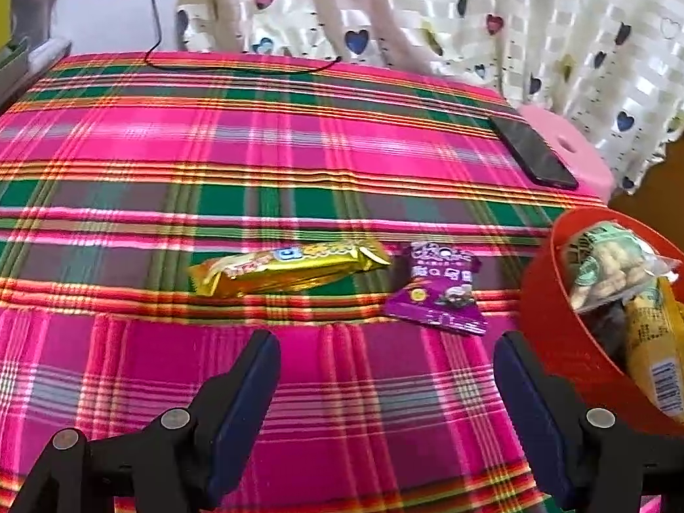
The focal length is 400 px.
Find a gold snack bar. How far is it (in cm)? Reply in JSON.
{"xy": [288, 267], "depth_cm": 24.1}
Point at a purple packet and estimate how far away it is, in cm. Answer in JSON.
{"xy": [442, 287], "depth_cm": 24.5}
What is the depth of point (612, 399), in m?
0.198
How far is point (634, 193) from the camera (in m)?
1.007
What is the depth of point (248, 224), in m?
0.287
